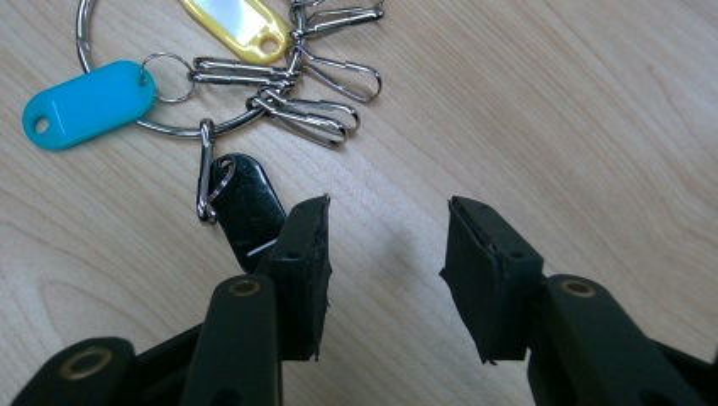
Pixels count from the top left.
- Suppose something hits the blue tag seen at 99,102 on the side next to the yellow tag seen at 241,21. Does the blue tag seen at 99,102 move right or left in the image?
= left
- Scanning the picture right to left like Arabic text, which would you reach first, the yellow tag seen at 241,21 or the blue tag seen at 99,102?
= the yellow tag
